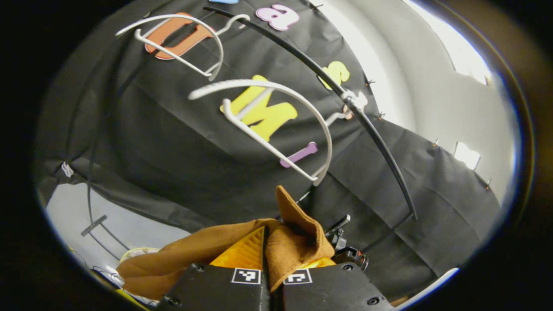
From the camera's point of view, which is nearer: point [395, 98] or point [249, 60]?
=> Point [249, 60]
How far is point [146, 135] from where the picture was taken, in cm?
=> 57.3 centimetres
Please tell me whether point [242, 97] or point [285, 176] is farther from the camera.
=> Point [285, 176]
